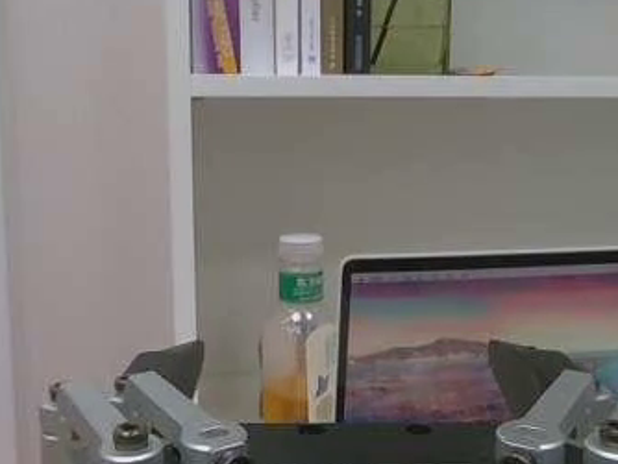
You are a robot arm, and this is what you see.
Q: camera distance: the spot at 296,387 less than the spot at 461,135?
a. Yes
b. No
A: a
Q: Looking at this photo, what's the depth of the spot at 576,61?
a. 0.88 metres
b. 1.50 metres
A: a
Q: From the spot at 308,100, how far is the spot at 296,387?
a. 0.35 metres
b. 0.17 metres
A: a
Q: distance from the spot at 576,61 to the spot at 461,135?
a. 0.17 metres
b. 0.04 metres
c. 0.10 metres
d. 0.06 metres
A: a
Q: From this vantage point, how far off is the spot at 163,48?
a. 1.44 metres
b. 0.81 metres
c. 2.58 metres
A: b
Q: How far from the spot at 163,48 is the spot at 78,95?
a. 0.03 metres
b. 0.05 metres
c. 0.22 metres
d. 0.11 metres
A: d
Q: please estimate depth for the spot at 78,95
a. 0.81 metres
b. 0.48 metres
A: a
